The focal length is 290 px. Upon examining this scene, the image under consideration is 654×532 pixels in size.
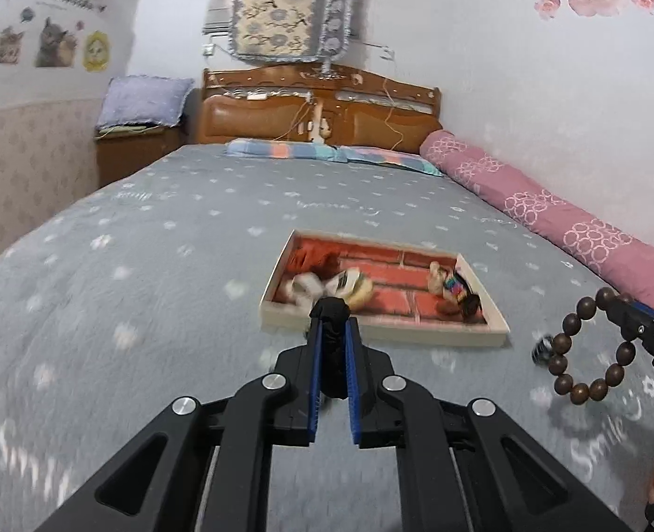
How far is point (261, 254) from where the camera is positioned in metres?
0.506

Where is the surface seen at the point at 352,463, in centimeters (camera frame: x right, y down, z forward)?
(2.0, 16.5, 20.0)

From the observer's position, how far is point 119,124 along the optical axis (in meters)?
1.372

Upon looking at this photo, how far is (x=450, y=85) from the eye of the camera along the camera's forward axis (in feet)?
5.633

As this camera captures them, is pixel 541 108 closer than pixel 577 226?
No

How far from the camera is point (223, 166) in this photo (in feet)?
3.801

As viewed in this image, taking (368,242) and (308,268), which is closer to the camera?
(308,268)

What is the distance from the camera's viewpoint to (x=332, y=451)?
8.32 inches

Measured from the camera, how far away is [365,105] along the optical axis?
1.832 m

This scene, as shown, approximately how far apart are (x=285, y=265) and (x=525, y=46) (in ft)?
5.472

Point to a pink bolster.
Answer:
[568, 229]

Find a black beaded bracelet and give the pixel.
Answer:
[332,333]

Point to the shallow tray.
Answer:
(380, 330)

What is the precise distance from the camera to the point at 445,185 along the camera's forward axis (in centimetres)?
137.0

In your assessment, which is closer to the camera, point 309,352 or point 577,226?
point 309,352

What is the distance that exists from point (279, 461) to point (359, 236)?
1.616 feet

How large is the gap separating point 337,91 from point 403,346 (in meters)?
1.988

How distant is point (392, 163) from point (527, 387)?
1.519 m

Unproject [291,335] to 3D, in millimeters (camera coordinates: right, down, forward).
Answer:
(-42, 82, 339)

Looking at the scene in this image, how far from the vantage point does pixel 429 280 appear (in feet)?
1.460
